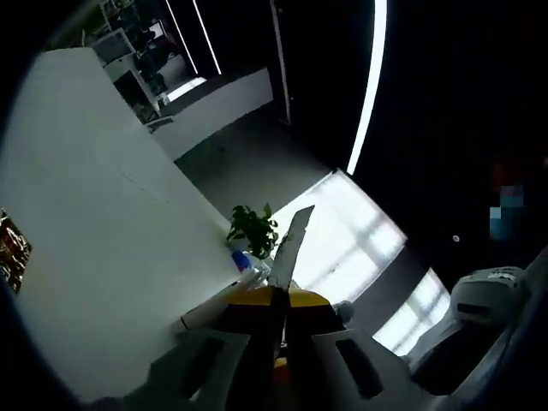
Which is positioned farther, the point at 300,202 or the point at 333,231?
the point at 300,202

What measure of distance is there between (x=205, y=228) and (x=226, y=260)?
0.633 feet

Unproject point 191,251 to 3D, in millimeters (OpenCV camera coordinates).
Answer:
(-262, 140, 496)

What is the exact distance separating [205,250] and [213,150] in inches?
130.95

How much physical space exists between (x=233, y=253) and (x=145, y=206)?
0.659 metres

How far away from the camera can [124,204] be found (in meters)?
0.284

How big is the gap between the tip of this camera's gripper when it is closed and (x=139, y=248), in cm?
29.0

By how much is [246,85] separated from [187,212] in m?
2.803

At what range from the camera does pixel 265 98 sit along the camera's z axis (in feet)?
9.882

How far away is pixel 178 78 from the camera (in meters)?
4.065

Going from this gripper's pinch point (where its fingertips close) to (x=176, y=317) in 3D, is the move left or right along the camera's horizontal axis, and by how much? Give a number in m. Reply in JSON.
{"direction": "left", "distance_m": 0.168}

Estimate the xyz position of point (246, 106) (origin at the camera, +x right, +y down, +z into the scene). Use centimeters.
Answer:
(-56.7, -178.4, 290.8)

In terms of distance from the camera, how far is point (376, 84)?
4.321ft

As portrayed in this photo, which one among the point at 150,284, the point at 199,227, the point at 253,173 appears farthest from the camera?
the point at 253,173

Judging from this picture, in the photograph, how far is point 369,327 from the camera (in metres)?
1.890

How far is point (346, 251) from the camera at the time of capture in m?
2.496

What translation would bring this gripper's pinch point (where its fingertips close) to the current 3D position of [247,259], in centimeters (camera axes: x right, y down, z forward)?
(-16.0, 24.4, 83.3)

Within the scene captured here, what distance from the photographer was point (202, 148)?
354.5cm

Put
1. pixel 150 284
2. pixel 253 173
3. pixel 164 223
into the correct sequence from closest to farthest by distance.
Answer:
pixel 150 284 < pixel 164 223 < pixel 253 173

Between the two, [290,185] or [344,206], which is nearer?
[344,206]

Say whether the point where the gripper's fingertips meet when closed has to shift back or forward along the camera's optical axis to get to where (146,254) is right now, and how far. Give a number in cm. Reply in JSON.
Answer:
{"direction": "forward", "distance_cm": 14.9}

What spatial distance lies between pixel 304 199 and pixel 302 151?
1.004m

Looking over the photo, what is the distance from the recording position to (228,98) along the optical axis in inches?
101.52

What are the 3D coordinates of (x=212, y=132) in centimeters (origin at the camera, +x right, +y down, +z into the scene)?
(-114.6, -129.1, 288.9)

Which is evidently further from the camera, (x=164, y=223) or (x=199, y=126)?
(x=199, y=126)

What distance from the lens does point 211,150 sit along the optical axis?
3503 mm

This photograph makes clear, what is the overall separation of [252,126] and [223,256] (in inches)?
139.62
